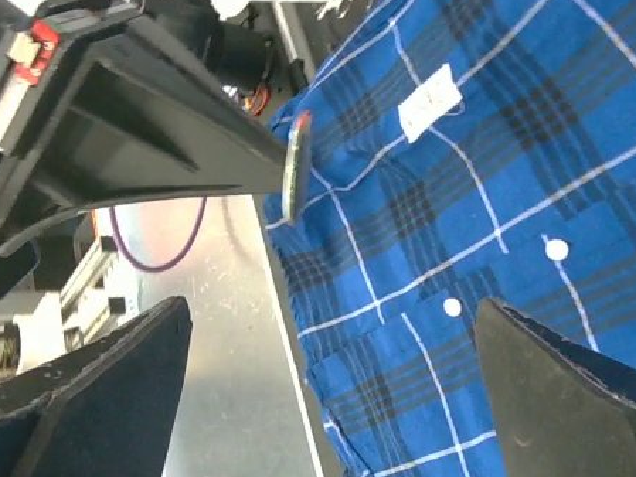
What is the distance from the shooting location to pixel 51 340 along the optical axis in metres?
1.102

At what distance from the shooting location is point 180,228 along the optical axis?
732 millimetres

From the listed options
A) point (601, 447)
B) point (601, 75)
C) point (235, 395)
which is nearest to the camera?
point (601, 447)

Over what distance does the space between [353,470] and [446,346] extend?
0.143 meters

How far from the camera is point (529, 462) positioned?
0.107 m

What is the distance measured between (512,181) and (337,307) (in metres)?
0.194

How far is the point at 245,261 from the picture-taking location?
23.88 inches

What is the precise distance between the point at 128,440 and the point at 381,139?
35.4 centimetres

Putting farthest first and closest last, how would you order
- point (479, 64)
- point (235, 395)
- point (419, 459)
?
point (235, 395) → point (419, 459) → point (479, 64)

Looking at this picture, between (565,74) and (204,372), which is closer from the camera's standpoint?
(565,74)

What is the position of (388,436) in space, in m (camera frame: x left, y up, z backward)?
(-0.056, -0.156, -0.435)

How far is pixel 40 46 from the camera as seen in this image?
168 mm

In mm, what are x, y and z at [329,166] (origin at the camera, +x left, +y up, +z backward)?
(-10, 62, -476)

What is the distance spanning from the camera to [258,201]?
1.954 feet

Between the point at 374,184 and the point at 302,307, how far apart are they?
0.132 meters

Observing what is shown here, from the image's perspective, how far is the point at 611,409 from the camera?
74 millimetres

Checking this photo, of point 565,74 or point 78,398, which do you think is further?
point 565,74

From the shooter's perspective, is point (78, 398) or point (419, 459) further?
point (419, 459)

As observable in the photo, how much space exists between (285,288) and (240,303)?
0.088 meters

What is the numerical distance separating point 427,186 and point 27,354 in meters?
1.016

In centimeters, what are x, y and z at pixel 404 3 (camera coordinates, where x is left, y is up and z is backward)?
(-6.9, 18.8, -44.0)

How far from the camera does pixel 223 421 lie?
2.071ft

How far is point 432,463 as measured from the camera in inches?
15.61
